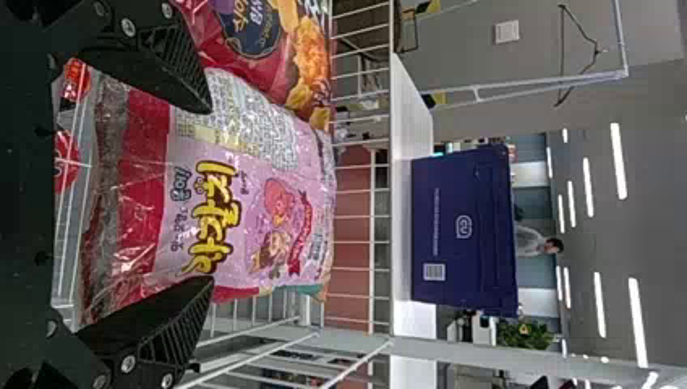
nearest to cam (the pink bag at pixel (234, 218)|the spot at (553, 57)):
the pink bag at pixel (234, 218)
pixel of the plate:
not in this picture
